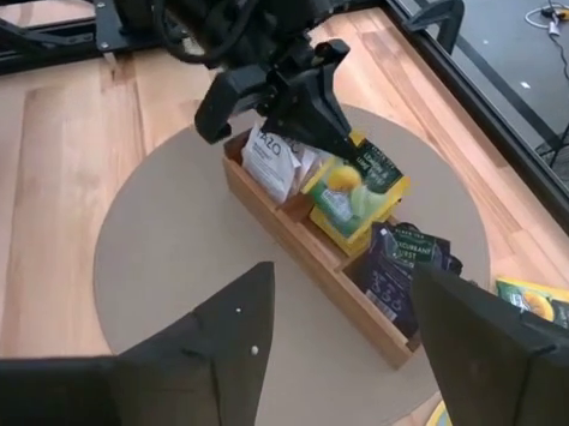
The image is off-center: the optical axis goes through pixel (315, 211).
Q1. Vector, fingertips to the green-yellow packet, camera axes x right, y up, z backward, cm.
A1. (2.4, 4.0, -21.8)

